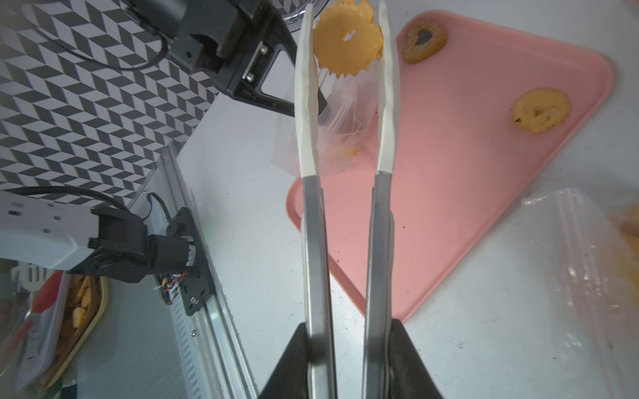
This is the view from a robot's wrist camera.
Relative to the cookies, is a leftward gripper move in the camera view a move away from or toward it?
away from

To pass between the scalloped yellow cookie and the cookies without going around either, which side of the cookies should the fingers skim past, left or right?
left

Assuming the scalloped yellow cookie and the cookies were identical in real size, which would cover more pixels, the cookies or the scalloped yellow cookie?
the scalloped yellow cookie

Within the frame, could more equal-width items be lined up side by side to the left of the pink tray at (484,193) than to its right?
yes

